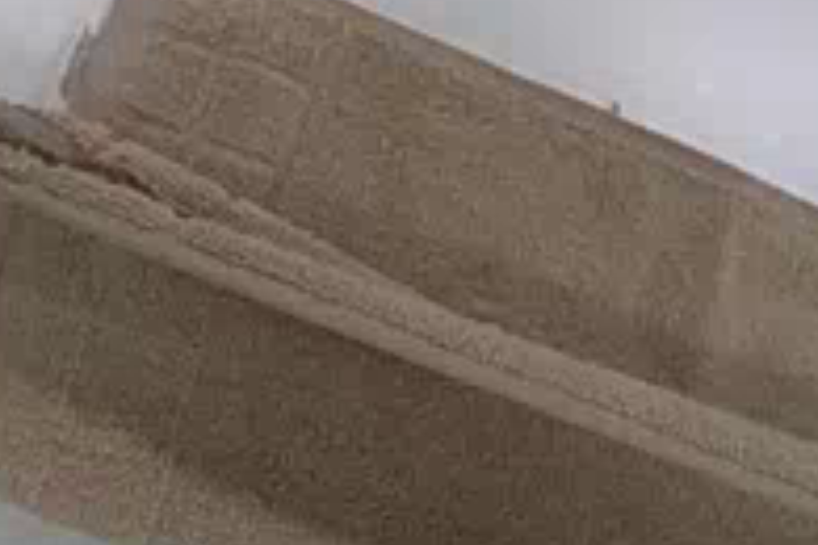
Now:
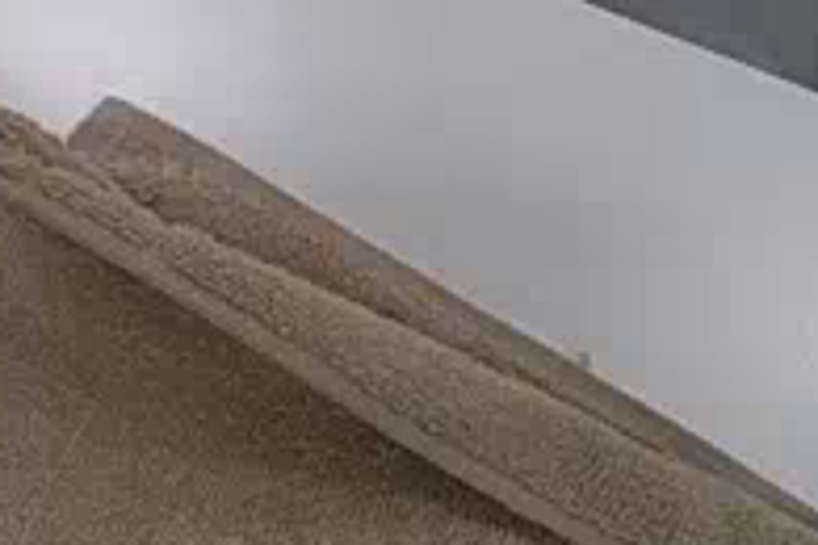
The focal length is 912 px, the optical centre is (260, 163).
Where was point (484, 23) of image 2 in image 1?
out of view
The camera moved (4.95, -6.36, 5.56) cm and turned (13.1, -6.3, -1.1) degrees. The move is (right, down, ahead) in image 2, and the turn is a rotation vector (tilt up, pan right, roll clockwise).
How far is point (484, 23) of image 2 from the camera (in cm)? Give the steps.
In image 1: out of view, so can't triangulate
Estimated depth: about 33.4 cm
